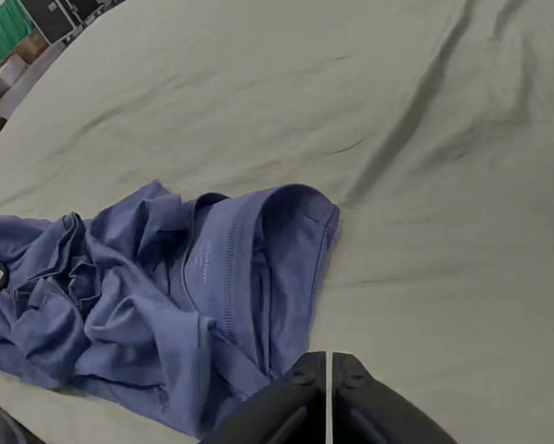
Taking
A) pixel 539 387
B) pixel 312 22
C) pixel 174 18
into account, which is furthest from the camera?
pixel 174 18

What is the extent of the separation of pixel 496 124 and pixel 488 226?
0.10 m

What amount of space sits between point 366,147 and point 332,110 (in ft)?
0.20

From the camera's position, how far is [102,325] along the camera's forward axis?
21.9 centimetres

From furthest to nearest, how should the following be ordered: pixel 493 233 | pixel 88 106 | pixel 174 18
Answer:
1. pixel 174 18
2. pixel 88 106
3. pixel 493 233

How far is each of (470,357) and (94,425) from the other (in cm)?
29.1

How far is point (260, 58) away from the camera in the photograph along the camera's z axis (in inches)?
15.52

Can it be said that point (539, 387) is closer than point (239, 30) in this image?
Yes

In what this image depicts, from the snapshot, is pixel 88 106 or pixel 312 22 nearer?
pixel 312 22

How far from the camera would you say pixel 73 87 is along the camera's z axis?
684mm

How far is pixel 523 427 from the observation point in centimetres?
12.1

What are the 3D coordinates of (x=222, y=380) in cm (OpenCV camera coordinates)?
(-3.6, 9.7, 18.7)

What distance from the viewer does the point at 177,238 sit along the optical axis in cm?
25.8

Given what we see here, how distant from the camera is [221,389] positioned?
186 mm

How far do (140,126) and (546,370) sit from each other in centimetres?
48.3

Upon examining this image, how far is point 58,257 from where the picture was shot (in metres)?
0.29

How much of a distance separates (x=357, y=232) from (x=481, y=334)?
0.11 m

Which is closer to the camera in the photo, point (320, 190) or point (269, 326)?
point (269, 326)

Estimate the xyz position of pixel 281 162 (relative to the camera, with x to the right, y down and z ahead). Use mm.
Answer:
(3, -52, 281)

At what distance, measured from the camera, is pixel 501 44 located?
268mm

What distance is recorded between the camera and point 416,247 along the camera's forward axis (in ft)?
0.65

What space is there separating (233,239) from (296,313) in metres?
0.06

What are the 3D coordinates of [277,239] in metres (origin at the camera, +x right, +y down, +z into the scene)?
(0.000, 0.013, 0.231)
